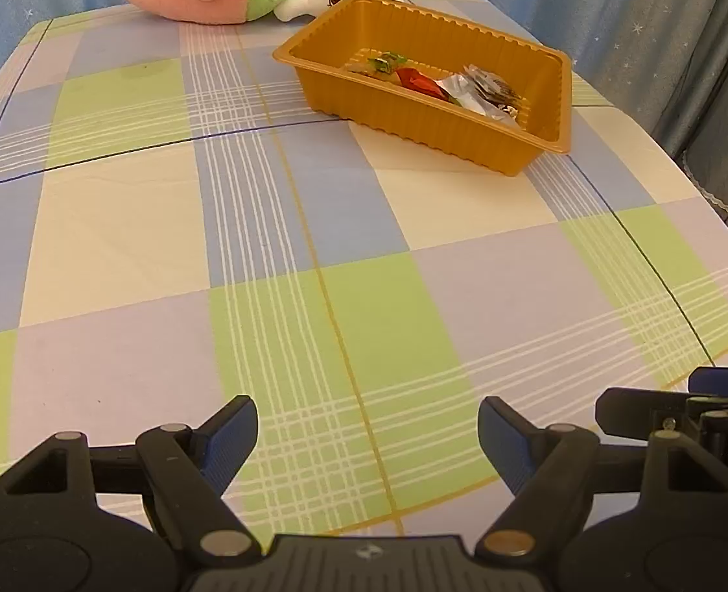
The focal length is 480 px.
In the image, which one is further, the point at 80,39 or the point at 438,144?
the point at 80,39

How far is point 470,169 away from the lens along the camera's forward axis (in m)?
0.43

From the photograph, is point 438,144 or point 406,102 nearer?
point 406,102

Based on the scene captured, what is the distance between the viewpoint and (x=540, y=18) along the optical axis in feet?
3.15

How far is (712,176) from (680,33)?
438 mm

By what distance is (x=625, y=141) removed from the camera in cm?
51.4

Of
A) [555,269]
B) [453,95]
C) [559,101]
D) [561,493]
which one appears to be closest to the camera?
[561,493]

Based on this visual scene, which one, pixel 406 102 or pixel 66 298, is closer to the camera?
pixel 66 298

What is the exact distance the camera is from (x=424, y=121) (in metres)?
0.41

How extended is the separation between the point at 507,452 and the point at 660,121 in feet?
5.14

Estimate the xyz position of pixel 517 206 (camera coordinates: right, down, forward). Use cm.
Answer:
(13.7, -7.9, 41.4)

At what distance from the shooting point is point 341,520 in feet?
0.81

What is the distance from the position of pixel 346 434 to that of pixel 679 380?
262 millimetres

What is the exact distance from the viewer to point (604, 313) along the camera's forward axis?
352 millimetres

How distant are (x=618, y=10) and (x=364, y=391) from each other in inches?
50.47

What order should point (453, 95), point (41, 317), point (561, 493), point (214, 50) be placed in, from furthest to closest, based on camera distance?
point (214, 50) > point (453, 95) > point (41, 317) > point (561, 493)

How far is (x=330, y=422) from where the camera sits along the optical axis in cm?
28.0

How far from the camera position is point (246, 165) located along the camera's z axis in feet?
1.32

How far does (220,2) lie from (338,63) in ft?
0.61

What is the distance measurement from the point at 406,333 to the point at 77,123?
39.5 centimetres

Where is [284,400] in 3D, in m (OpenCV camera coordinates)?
(-0.048, 0.063, 0.285)

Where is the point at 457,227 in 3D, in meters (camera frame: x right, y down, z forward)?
(0.076, -0.056, 0.387)

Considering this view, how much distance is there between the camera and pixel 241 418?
0.425 ft
